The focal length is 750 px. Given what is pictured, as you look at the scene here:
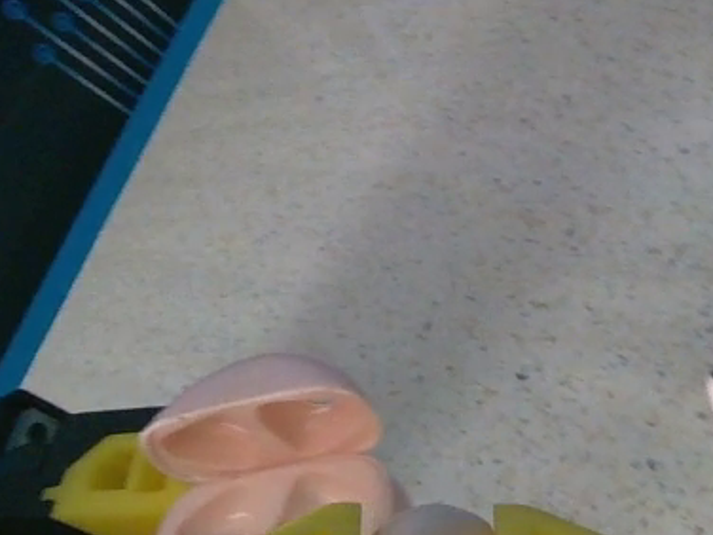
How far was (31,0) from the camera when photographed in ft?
2.319

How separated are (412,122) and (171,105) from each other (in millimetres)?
322

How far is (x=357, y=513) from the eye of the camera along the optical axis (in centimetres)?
8.7

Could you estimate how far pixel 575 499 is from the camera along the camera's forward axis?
28.6 centimetres

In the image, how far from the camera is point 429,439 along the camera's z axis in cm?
34.4

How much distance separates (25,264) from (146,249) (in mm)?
181

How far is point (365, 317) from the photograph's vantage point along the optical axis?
1.341 feet

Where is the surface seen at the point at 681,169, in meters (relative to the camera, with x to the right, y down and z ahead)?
(0.146, -0.044, 0.322)

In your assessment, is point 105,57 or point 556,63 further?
point 105,57

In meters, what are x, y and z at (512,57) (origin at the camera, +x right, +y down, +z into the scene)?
(0.092, -0.123, 0.430)

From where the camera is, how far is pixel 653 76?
35.7 centimetres

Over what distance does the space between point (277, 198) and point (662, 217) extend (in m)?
0.277

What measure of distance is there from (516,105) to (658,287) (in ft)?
0.493

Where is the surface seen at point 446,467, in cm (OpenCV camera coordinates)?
(4.1, 9.0, 33.0)

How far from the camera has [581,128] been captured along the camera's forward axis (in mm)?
372

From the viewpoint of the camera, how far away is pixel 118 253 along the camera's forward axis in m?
0.631

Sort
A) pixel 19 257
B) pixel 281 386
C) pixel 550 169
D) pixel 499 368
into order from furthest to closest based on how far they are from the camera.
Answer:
pixel 19 257
pixel 550 169
pixel 499 368
pixel 281 386

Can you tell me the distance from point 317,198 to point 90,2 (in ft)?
1.332

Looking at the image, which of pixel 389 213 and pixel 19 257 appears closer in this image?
pixel 389 213

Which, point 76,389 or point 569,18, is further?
point 76,389

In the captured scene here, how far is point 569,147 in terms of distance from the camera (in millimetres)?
370

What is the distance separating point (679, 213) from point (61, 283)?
1.855ft

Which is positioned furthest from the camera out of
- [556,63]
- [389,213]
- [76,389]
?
[76,389]
